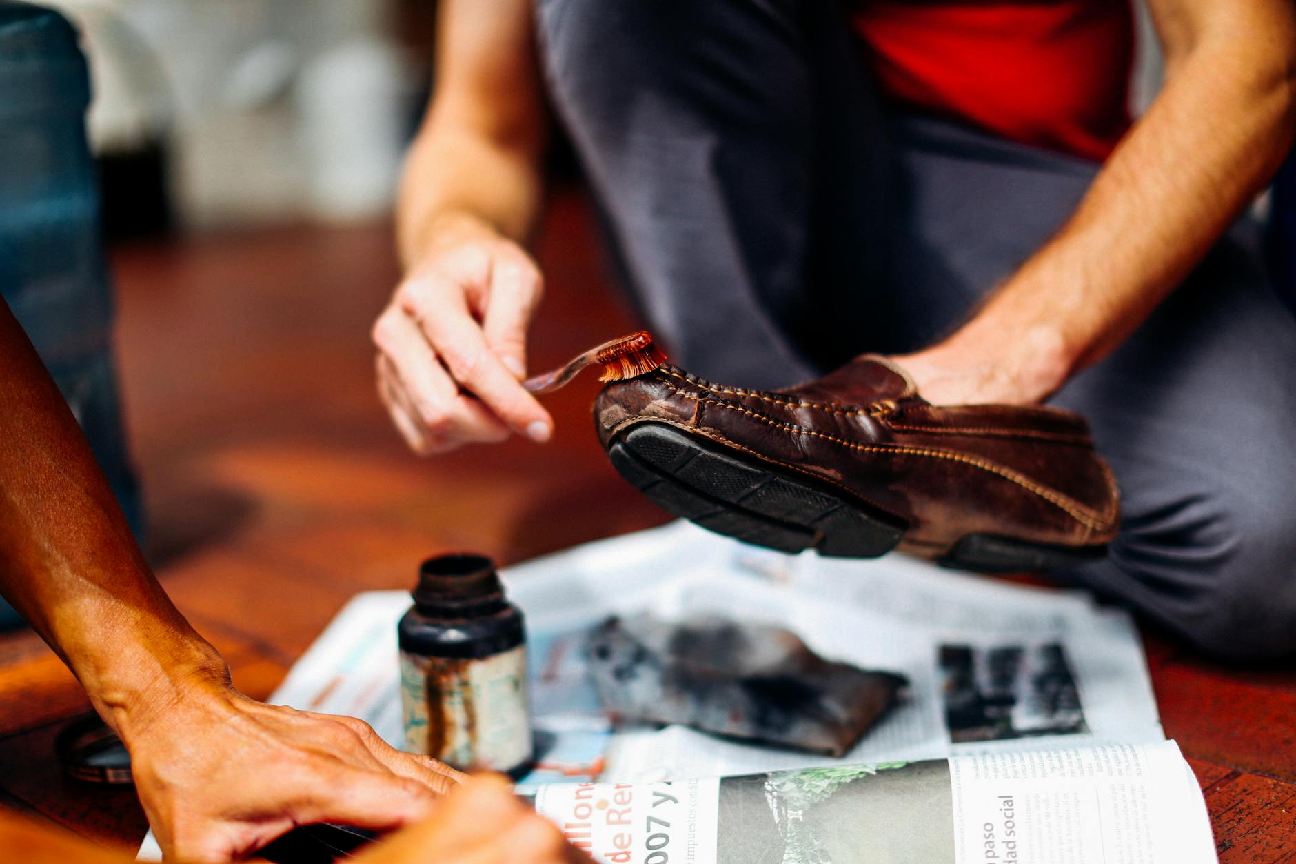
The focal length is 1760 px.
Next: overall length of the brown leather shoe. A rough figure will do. about 0.28 metres
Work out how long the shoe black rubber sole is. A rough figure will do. about 0.26 metres
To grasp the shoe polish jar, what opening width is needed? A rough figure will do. about 0.07 metres
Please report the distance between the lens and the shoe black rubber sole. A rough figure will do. about 0.90 metres
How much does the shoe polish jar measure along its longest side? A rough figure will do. about 0.12 metres
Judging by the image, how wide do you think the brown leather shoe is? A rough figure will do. about 0.10 metres
